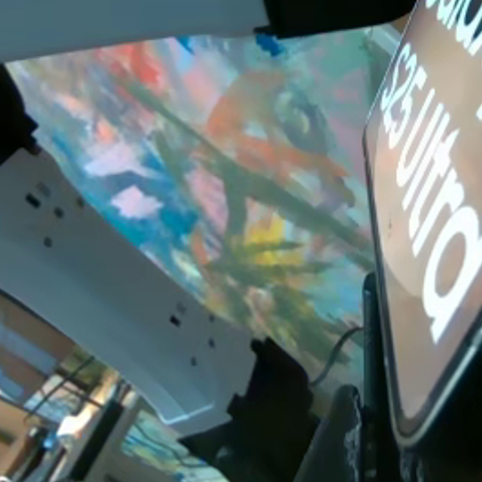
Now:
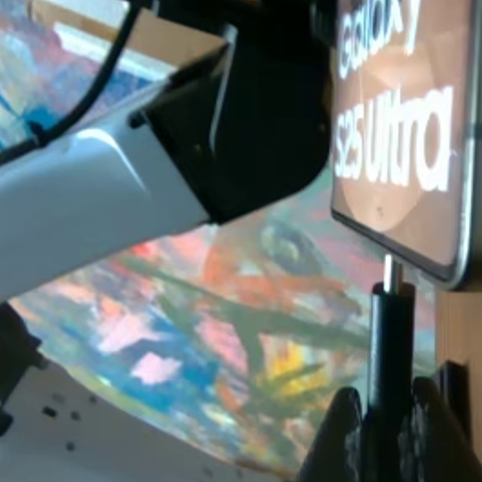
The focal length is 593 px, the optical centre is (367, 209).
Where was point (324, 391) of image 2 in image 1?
[295, 271]
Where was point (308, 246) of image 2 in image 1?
[321, 123]
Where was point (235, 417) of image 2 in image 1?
[202, 271]
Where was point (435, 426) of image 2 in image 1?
on the gripper
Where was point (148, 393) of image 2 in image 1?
[123, 225]
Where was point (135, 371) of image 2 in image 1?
[115, 201]
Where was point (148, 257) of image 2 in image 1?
[155, 90]
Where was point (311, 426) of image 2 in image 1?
[273, 301]
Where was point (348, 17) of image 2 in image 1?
moved
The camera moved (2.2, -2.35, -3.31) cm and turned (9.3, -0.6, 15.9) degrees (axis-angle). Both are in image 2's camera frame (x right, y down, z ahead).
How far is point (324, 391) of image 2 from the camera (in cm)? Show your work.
In image 1: (295, 271)
Lens distortion: small
Corrected for the turn = (295, 271) rotated by (-9.3, 0.6, -15.9) degrees = (333, 387)
Parallax in x = 333 - 324 = 9 px, too small to triangulate
Depth ~ 134.0 cm
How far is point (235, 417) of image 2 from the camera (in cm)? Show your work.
In image 1: (202, 271)
Lens distortion: small
Corrected for the turn = (202, 271) rotated by (-9.3, 0.6, -15.9) degrees = (240, 414)
Parallax in x = 240 - 235 = 5 px, too small to triangulate
Depth ~ 145.2 cm
